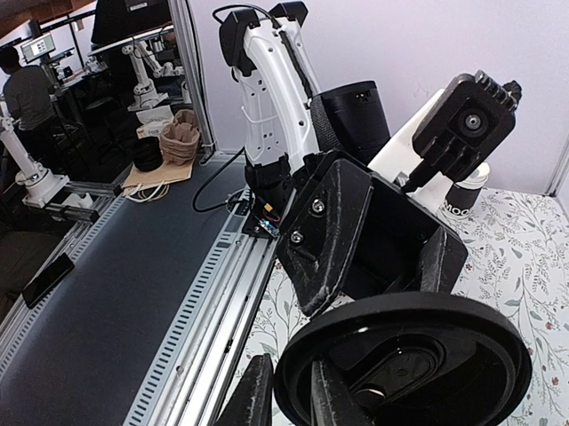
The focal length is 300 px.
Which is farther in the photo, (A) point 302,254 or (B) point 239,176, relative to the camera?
(B) point 239,176

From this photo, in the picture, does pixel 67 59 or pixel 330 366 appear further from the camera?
pixel 67 59

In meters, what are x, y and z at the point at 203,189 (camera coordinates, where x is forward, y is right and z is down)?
(0.752, -0.211, -0.054)

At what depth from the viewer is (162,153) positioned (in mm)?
831

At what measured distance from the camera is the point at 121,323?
0.477 meters

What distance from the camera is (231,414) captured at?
0.060 meters

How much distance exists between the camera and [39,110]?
2.106 m

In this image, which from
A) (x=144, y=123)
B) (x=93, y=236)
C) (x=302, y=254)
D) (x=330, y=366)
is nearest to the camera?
(x=330, y=366)

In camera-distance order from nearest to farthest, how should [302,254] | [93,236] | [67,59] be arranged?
[302,254] → [93,236] → [67,59]

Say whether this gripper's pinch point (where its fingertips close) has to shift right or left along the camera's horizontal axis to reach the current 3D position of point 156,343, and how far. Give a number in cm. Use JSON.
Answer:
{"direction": "left", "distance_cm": 21.9}

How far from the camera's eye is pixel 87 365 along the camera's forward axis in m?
0.410

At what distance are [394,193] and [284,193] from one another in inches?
19.04

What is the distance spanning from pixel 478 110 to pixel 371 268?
105 mm

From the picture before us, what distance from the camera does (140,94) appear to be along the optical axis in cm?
119.8

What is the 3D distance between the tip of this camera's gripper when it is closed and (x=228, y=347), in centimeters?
39.6

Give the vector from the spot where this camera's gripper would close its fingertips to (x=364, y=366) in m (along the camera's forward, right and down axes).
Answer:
(0.002, 0.026, 0.003)

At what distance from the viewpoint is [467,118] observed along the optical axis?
120 millimetres

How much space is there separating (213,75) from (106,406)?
775mm

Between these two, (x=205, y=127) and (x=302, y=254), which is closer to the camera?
(x=302, y=254)

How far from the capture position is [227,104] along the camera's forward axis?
78.1cm

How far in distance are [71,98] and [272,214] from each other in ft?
10.513

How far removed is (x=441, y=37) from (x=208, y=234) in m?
0.665

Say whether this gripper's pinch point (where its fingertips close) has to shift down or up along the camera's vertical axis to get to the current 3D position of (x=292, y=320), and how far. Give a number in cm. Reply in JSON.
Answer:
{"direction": "down", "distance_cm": 12.5}

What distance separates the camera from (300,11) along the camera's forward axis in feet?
1.007

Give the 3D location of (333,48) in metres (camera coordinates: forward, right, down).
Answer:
(0.611, 0.108, -0.367)

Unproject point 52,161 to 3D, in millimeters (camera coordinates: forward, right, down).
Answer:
(2589, -2549, -542)

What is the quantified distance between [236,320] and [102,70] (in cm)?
350.9
